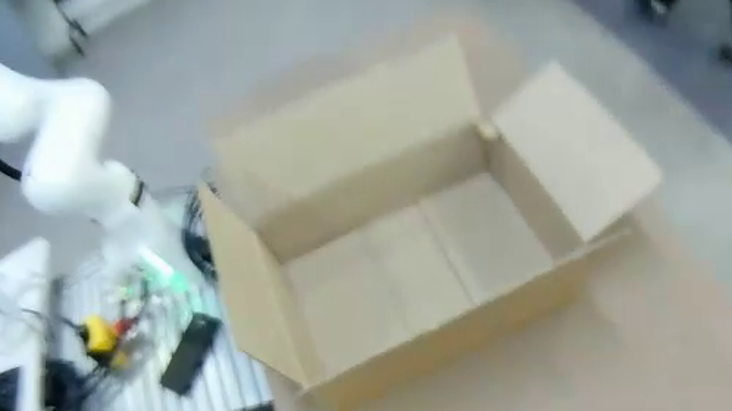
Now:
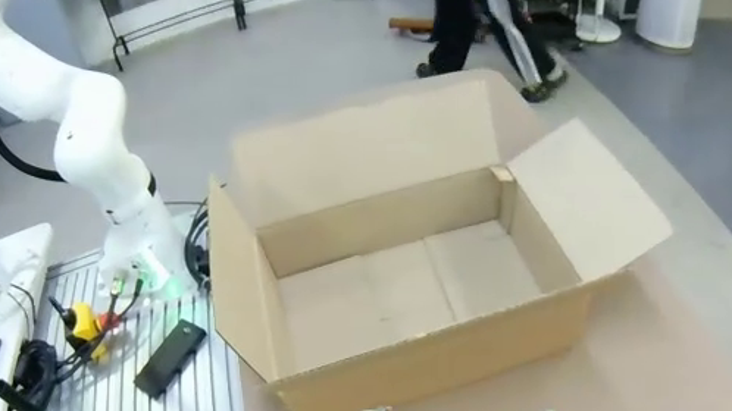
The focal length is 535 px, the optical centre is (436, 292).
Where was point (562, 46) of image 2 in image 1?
out of view
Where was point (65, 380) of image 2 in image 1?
[92, 394]
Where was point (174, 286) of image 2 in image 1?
[180, 281]
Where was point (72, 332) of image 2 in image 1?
[89, 346]
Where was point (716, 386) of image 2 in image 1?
[718, 319]
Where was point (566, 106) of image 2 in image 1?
[536, 19]
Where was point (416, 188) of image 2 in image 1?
[404, 158]
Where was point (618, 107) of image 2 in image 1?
[589, 15]
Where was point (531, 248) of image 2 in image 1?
[525, 201]
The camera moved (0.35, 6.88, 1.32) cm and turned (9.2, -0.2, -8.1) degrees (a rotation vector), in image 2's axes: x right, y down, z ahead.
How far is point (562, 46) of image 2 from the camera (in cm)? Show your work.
In image 1: out of view, so can't triangulate
Depth by eye ≈ 294.8 cm
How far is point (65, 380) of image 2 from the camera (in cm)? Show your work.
In image 1: (92, 394)
Lens distortion: too large to triangulate
Depth by eye ≈ 81.7 cm
